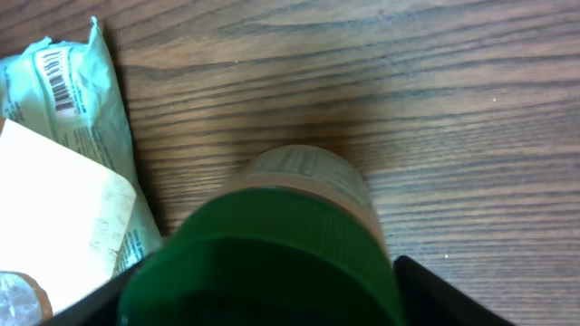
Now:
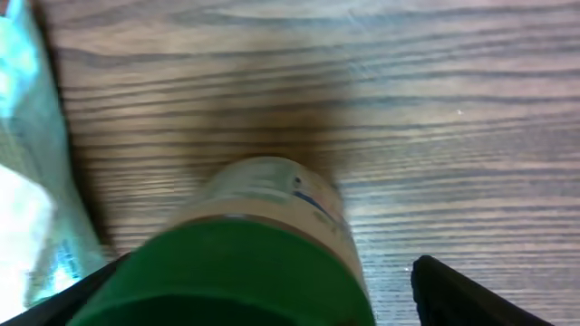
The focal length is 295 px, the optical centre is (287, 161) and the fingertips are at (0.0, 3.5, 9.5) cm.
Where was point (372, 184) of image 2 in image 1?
[407, 173]
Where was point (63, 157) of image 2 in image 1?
[130, 160]
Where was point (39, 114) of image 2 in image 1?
[111, 123]
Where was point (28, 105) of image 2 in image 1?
[104, 115]
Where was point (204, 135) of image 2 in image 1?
[248, 134]
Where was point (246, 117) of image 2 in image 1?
[286, 115]
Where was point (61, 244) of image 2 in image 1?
[132, 234]
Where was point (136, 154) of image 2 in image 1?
[189, 154]
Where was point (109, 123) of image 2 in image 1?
[166, 128]
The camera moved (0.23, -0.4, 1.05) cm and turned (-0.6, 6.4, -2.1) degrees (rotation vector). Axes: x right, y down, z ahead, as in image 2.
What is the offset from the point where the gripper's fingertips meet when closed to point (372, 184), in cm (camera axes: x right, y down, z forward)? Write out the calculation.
Same point in image 1: (407, 173)
Lens distortion: small
With the camera's turn undone = (407, 173) rotated by (0.6, -6.4, 2.1) degrees = (370, 173)
Shift in y = 173 - 184 = -11 px
Pixels from centre = 173 - 161 = 12 px
Depth = (focal length * move down - pixels from centre * move ahead) / shift = (295 * (-0.4) - 12 * 1.05) / (-11) = (-118 - 12.6) / (-11) = -130.6 / (-11) = 11.9 cm
Right of the camera = (x - centre x) * depth / focal length = (372 - 287) * 11.9 / 295 = 3.4 cm
Down from the camera = (y - centre y) * depth / focal length = (184 - 161) * 11.9 / 295 = 0.9 cm
From the fingertips = (right, down, depth) - fingertips = (3.4, 0.9, 11.9) - (0.0, 3.5, 9.5) = (3.4, -2.6, 2.4) cm
Would closing now pinch that exact spot? no
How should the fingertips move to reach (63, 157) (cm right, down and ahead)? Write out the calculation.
Same point in image 1: (130, 160)
Lens distortion: small
With the camera's turn undone = (130, 160) rotated by (0.6, -6.4, 2.1) degrees = (85, 150)
Shift in x = 85 - 63 = 22 px
Pixels from centre = 85 - 287 = -202 px
Depth = (focal length * move right - pixels from centre * move ahead) / shift = (295 * 0.23 - (-202) * 1.05) / 22 = (67.85 - (-212.1)) / 22 = 279.95 / 22 = 12.7 cm
Right of the camera ≈ -9.8 cm
Down from the camera ≈ -0.2 cm
From the fingertips = (right, down, depth) - fingertips = (-9.8, -0.2, 12.7) - (0.0, 3.5, 9.5) = (-9.8, -3.7, 3.2) cm
Would closing now pinch that exact spot? no
